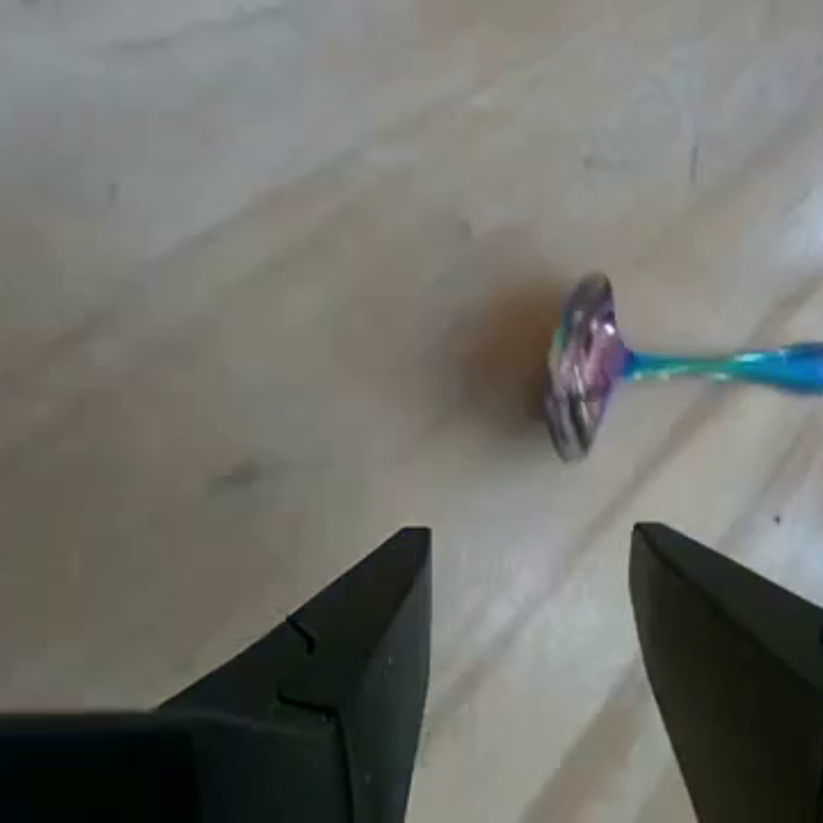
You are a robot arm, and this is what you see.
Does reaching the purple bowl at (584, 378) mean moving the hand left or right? right
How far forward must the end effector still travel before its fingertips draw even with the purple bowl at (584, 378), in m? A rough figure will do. 0.03 m
